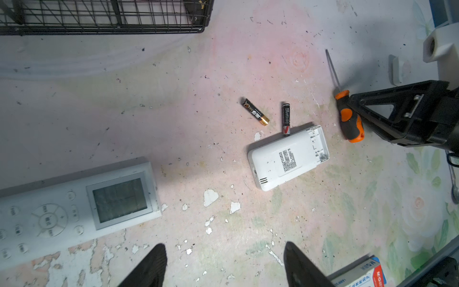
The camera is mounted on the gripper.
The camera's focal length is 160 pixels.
The gripper is over the screen and must go to the white remote control. Which way across the image should it move, right or left?
right
Which direction, left or right from the camera's perspective, does the white remote control travel if someone pushes it directly away from the screen?
right
